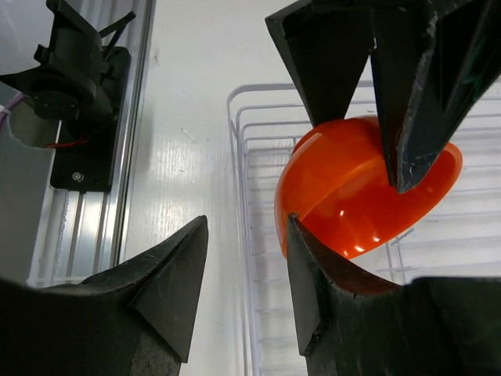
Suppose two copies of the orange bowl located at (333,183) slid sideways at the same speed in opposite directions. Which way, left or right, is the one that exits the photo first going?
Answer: right
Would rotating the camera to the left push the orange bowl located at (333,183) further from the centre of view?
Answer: yes
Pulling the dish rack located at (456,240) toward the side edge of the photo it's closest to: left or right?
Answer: right
